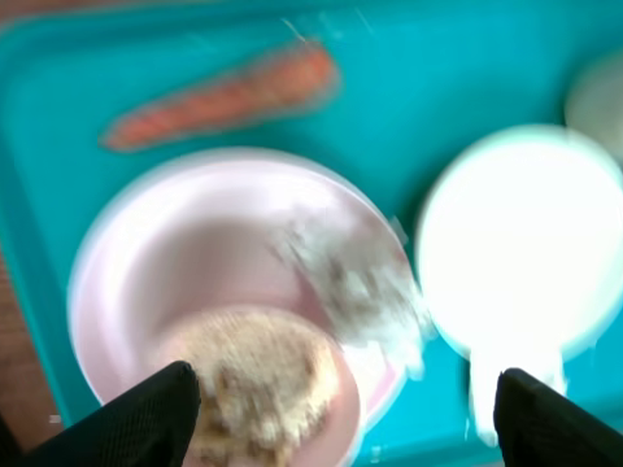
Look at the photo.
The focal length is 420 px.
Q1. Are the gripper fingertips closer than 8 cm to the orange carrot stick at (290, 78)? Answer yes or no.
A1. No

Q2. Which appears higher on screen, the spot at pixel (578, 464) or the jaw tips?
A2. The jaw tips

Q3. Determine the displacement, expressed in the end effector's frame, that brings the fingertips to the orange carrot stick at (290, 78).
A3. 2.7 cm to the left, 5.1 cm up, 14.2 cm forward

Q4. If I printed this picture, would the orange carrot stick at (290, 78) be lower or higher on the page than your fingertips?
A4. Higher

